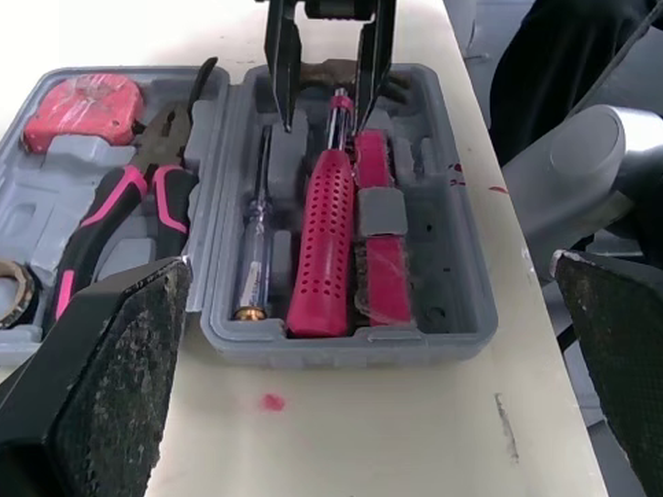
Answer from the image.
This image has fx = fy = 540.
Operator: How much distance lies between pixel (486, 249) and pixel (581, 136), point to point in inches? Answer in JSON.
Robot: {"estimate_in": 8.1}
Operator: How much distance lies between pixel (662, 345) and pixel (412, 453), point to point in inches? Answer in JSON.
Robot: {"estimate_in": 5.7}
Operator: How much distance lies between pixel (214, 272) and pixel (102, 120), point to point in inches? Answer in JSON.
Robot: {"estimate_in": 5.3}
